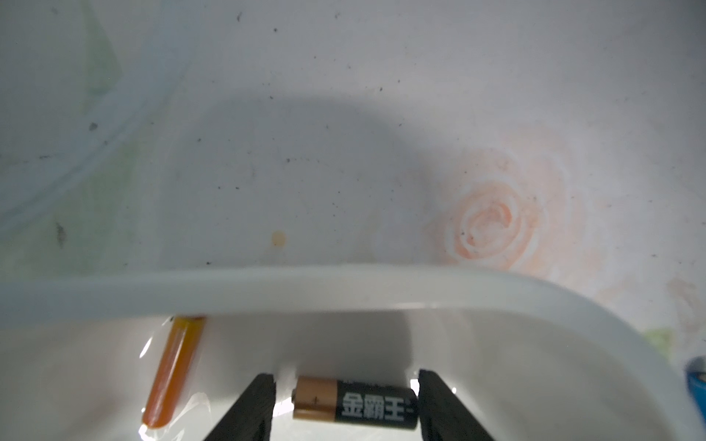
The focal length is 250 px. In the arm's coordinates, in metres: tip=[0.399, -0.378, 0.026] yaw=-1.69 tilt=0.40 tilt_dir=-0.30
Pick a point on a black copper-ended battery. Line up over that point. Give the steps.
Black copper-ended battery: at (327, 400)
Where the gripper would land: (345, 365)
Offset right in the picture ≈ -0.008 m
Offset up in the picture ≈ -0.009 m
Picture right, in the arm's axes = (cos(yaw), sin(yaw)) = (cos(-1.69), sin(-1.69)) = (-0.119, -0.993)
Picture up, in the arm's axes = (-sin(yaw), cos(yaw)) = (0.993, -0.119)
Move = offset right * picture right + offset up * picture up = -0.008 * (-0.119, -0.993) + (-0.009) * (0.993, -0.119) = (-0.008, 0.009) m
Target = tip + move = (0.399, -0.378) + (-0.008, 0.009) = (0.391, -0.369) m
Length of the move = sqrt((-0.008)^2 + 0.009^2) = 0.012 m
Lined up before moving (within 0.02 m)? 0.012 < 0.02, so yes
